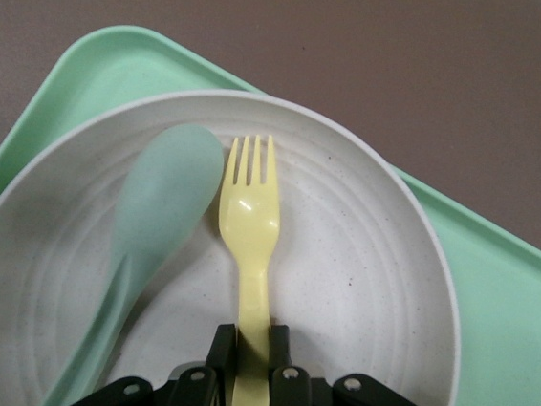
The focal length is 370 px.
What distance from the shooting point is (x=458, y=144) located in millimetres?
185

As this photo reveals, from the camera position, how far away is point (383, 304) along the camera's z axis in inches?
6.55

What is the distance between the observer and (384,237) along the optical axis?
0.537 ft

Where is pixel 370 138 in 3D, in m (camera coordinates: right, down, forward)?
(0.050, -0.032, 0.183)

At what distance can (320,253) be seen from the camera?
6.70 inches

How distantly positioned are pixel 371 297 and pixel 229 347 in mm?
68

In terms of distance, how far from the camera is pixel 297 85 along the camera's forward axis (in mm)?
187

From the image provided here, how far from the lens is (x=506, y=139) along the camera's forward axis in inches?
7.31

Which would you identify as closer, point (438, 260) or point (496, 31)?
point (438, 260)

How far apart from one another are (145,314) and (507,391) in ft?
0.557

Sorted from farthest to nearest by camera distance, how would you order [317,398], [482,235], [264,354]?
[482,235] → [264,354] → [317,398]

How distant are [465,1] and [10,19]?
9.18 inches

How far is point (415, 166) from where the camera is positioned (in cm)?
18.3

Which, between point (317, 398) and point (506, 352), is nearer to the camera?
point (317, 398)

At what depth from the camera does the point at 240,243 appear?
0.160m

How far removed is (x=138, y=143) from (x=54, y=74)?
51mm

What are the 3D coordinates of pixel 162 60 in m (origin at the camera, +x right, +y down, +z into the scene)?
(-0.053, -0.070, 0.184)

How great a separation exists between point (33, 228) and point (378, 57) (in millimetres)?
180

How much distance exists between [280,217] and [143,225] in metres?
0.060

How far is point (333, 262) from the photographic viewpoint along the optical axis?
0.170m

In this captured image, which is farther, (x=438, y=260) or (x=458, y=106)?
(x=458, y=106)

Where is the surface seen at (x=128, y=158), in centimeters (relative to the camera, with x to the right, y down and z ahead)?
(-6.2, -1.9, 16.2)

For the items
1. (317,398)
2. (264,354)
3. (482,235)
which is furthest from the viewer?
(482,235)
